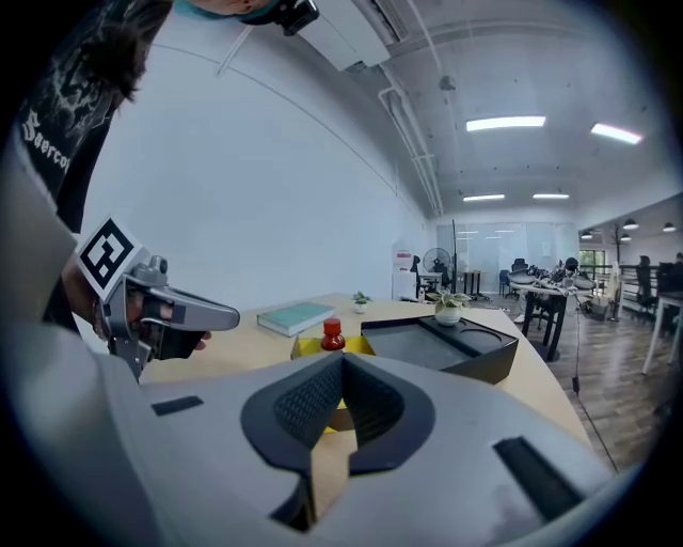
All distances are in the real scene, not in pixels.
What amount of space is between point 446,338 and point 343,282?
42.85 inches

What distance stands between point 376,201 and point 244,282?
1.752m

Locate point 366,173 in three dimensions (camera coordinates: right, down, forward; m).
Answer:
(0.298, -1.146, 1.724)

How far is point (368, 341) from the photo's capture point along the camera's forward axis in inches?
11.56

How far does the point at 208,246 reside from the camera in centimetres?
57.2

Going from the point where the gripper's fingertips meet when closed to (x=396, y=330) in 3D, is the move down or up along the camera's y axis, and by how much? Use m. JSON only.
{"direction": "down", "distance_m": 0.084}

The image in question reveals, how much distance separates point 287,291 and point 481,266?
5.602 m

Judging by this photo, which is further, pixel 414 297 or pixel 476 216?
pixel 476 216

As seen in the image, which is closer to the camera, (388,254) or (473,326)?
(473,326)

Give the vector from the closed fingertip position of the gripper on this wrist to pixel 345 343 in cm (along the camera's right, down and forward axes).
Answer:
(1.4, 7.9, 17.0)

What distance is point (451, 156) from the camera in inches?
121.79

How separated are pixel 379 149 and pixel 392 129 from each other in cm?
86.1

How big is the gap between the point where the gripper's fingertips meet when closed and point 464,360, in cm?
23.8

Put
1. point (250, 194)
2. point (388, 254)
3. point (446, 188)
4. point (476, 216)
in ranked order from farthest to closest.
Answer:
point (446, 188) → point (476, 216) → point (388, 254) → point (250, 194)

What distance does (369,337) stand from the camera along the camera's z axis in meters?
0.316

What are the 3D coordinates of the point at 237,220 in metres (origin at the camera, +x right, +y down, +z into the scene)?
(-0.495, -0.239, 0.673)

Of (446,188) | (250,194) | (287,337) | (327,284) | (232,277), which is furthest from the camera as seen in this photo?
(446,188)

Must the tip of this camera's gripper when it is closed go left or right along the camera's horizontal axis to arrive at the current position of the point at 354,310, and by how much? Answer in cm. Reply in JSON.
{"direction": "right", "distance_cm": 6.6}

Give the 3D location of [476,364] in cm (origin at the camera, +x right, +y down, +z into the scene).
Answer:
(19.8, 13.8, 17.4)

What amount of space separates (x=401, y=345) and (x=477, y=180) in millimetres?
6085

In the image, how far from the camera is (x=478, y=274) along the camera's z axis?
13.233 ft

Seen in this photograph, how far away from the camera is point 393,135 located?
8.177 ft

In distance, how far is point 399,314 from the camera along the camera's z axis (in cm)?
64.9

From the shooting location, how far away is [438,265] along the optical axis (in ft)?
14.938

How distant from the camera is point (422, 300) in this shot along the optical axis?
1766 mm

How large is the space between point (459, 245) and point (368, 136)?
4365 mm

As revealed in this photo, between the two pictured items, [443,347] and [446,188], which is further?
[446,188]
